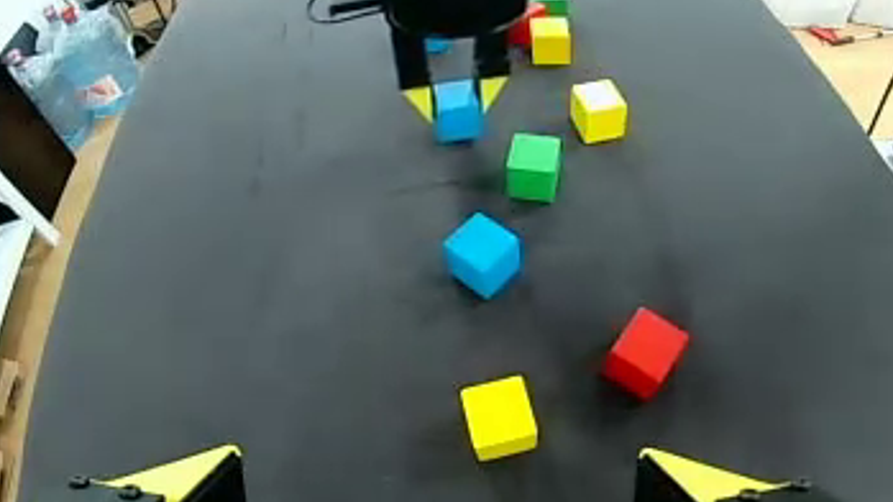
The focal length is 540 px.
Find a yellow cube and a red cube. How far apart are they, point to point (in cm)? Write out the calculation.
Yellow cube: pixel (500, 416), depth ≈ 24.2 cm
Red cube: pixel (643, 354), depth ≈ 24.6 cm
Offset across the image ≈ 7.6 cm
Depth offset = 24.6 - 24.2 = 0.4 cm
Straight-line distance = √(offset across the image² + depth offset²) = √(7.6² + 0.4²) = 7.6 cm
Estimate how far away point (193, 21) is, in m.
0.583
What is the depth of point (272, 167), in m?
0.401
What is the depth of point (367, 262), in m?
0.338
